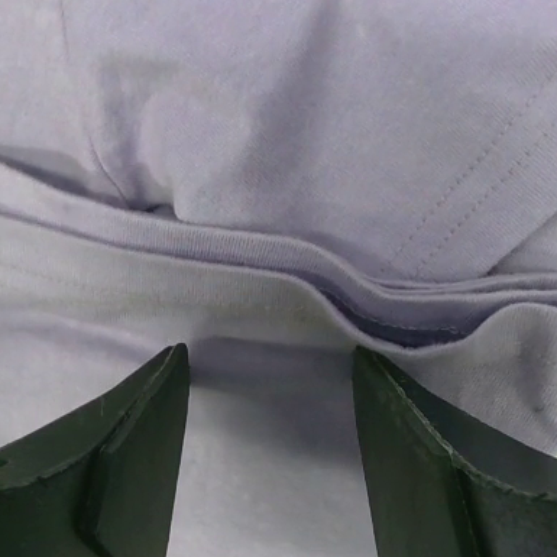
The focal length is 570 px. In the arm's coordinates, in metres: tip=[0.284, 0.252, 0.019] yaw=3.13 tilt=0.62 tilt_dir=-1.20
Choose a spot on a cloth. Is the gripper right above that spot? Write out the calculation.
Cloth: pixel (94, 152)
Going straight down, the gripper lands at: (270, 359)
Error right in the image ≈ -0.045 m
Error up in the image ≈ 0.052 m
Image right, in the arm's axes = (cos(yaw), sin(yaw)) = (cos(3.13), sin(3.13)) = (-1.000, 0.012)
Image up, in the arm's axes = (-sin(yaw), cos(yaw)) = (-0.012, -1.000)
Move = error right * image right + error up * image up = -0.045 * (-1.000, 0.012) + 0.052 * (-0.012, -1.000) = (0.044, -0.053) m
New position = tip + move = (0.284, 0.252) + (0.044, -0.053) = (0.328, 0.199) m
Distance to move = sqrt(0.044^2 + (-0.053)^2) = 0.069 m
Lined up (within 0.02 m)? 0.069 >= 0.02, so no
